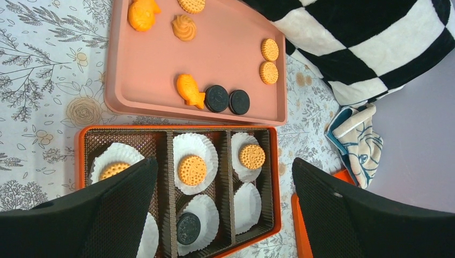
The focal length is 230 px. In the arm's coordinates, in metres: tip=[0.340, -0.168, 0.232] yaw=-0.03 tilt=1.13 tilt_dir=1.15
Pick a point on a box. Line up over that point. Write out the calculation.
Box: pixel (82, 155)
Spot straight below the gripper: (127, 158)
Offset right in the picture: about -0.058 m
Offset up in the picture: about 0.003 m
Picture right, in the arm's axes = (cos(yaw), sin(yaw)) = (cos(-0.03), sin(-0.03)) = (1.000, -0.030)
Picture up, in the arm's axes = (-sin(yaw), cos(yaw)) = (0.030, 1.000)
Move = offset right * picture right + offset up * picture up = -0.058 * (1.000, -0.030) + 0.003 * (0.030, 1.000) = (-0.058, 0.005) m
Target = tip + move = (0.340, -0.168) + (-0.058, 0.005) = (0.282, -0.163) m
Distance to move = sqrt((-0.058)^2 + 0.005^2) = 0.058 m
Lined up before moving (within 0.02 m)? 0.058 >= 0.02, so no
